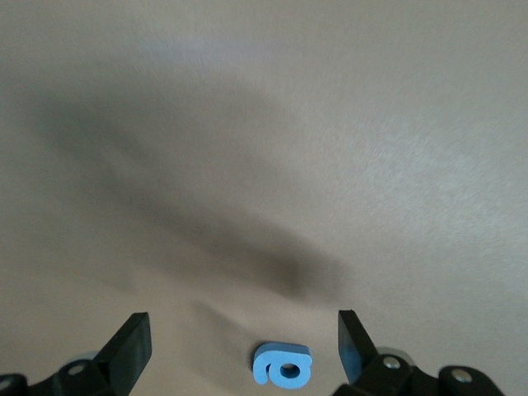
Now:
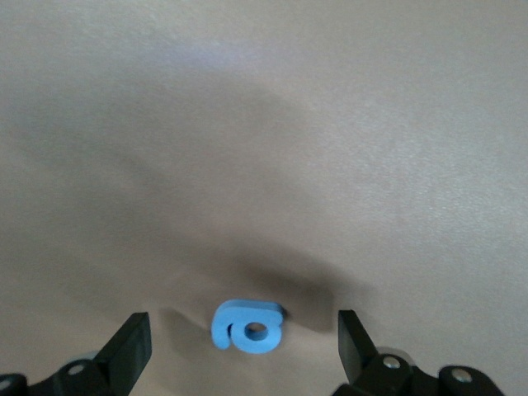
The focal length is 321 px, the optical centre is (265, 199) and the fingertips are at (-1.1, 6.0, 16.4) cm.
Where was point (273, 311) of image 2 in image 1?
[304, 354]
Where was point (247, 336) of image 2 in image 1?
[283, 374]
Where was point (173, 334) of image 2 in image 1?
[221, 374]
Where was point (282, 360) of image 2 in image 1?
[309, 393]
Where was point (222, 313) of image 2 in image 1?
[262, 355]
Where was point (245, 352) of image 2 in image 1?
[280, 387]
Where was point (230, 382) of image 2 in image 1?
out of view
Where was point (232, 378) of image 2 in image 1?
out of view
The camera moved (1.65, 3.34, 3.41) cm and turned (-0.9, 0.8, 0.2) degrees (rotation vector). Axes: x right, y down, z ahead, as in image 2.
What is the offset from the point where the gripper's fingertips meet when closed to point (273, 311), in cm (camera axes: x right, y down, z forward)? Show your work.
In image 1: (304, 354)
Lens distortion: small
Corrected for the turn = (304, 354) rotated by (0.9, -0.8, -0.2) degrees = (300, 347)
Disparity in y = 347 - 311 = 36 px
Pixels from centre = 347 - 199 = 148 px
Depth = (focal length * move down - pixels from centre * move ahead) / disparity = (321 * 3.34 - 148 * 3.41) / 36 = (1072.14 - 504.68) / 36 = 567.46 / 36 = 15.8 cm
Right of the camera = (x - centre x) * depth / focal length = (273 - 265) * 15.8 / 321 = 0.4 cm
Down from the camera = (y - centre y) * depth / focal length = (311 - 199) * 15.8 / 321 = 5.5 cm
Offset = (right, down, depth) - fingertips = (0.4, 5.5, 15.8) - (-1.1, 6.0, 16.4) = (1.5, -0.5, -0.6) cm
Between the fingers? yes
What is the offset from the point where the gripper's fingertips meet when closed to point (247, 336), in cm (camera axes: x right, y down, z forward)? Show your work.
In image 1: (283, 374)
Lens distortion: small
Corrected for the turn = (283, 374) rotated by (0.9, -0.8, -0.2) degrees = (279, 367)
Disparity in x = 279 - 247 = 32 px
Pixels from centre = 279 - 265 = 14 px
Depth = (focal length * move right - pixels from centre * move ahead) / disparity = (321 * 1.65 - 14 * 3.41) / 32 = (529.65 - 47.74) / 32 = 481.91 / 32 = 15.1 cm
Right of the camera = (x - centre x) * depth / focal length = (247 - 265) * 15.1 / 321 = -0.8 cm
Down from the camera = (y - centre y) * depth / focal length = (336 - 199) * 15.1 / 321 = 6.4 cm
Offset = (right, down, depth) - fingertips = (-0.8, 6.4, 15.1) - (-1.1, 6.0, 16.4) = (0.3, 0.4, -1.3) cm
Between the fingers? yes
